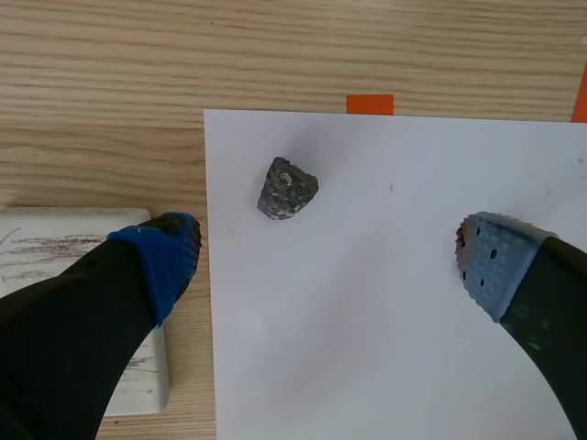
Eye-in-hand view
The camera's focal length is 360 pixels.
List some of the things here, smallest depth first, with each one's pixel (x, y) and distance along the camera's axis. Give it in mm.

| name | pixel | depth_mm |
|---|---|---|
| dark gray rock | [287, 189] | 137 |
| white rectangular block | [37, 245] | 141 |
| orange tape piece | [375, 104] | 150 |
| white paper sheet | [350, 316] | 182 |

